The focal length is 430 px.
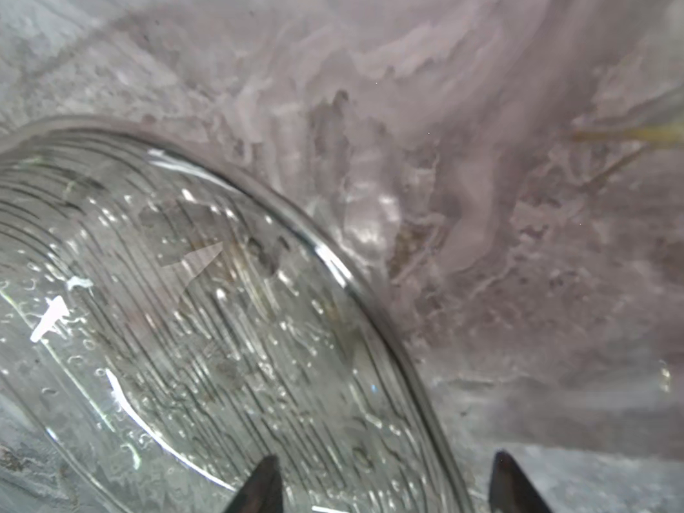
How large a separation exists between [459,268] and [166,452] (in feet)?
0.489

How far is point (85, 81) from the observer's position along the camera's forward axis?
100 millimetres

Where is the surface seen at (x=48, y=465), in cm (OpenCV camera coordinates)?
(-15.1, 10.1, 24.8)

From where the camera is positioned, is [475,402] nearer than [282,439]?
Yes

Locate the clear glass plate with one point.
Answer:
(174,322)

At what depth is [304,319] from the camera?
11.0 centimetres

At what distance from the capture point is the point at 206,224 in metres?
0.107

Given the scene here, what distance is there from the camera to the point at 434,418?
0.356ft

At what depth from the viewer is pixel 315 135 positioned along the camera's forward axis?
0.082 meters

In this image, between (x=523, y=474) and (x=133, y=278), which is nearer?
(x=523, y=474)

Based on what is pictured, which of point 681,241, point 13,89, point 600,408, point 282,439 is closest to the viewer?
point 681,241

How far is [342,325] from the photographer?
4.14 inches

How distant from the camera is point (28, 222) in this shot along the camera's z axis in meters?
0.138

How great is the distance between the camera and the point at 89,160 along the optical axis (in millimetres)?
113

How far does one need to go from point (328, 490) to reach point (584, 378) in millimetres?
94

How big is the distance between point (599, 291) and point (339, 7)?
6.4 centimetres

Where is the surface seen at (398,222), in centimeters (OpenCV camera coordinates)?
(1.1, -0.6, 8.4)

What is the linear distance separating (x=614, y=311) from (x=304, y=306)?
67 mm
